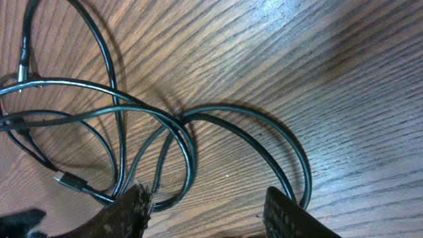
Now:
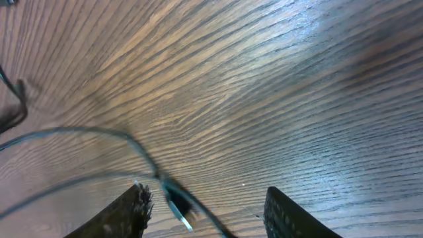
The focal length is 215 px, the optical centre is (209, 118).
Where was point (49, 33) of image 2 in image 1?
[15, 49]
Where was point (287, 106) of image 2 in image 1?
[255, 90]
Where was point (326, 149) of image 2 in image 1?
[299, 128]
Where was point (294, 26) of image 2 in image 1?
[247, 8]
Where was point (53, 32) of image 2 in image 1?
[18, 47]
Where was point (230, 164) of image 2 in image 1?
[211, 157]
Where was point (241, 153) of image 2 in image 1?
[219, 144]
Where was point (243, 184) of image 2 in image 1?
[227, 175]
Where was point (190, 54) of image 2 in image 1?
[153, 51]
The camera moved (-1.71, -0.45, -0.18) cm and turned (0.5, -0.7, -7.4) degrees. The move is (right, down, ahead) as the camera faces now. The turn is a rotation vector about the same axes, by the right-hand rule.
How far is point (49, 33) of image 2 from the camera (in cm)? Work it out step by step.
In image 1: (15, 49)
Lens distortion: small
Corrected for the turn = (15, 49) rotated by (-0.5, 0.7, 7.4) degrees = (31, 28)
Shift in x = 31 - 49 = -18 px
Pixels from centre = 31 - 209 = -178 px
Depth = (focal length · move right - pixels from centre · move ahead) / shift = (215 · (-1.71) - (-178) · (-0.18)) / (-18) = (-367.65 - 32.04) / (-18) = -399.69 / (-18) = 22.2 cm
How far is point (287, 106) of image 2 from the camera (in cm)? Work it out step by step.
In image 1: (255, 90)
Lens distortion: small
Corrected for the turn = (255, 90) rotated by (-0.5, 0.7, 7.4) degrees = (261, 98)
Shift in x = 261 - 287 = -26 px
Pixels from centre = 261 - 209 = 52 px
Depth = (focal length · move right - pixels from centre · move ahead) / shift = (215 · (-1.71) - 52 · (-0.18)) / (-26) = (-367.65 - (-9.36)) / (-26) = -358.29 / (-26) = 13.8 cm
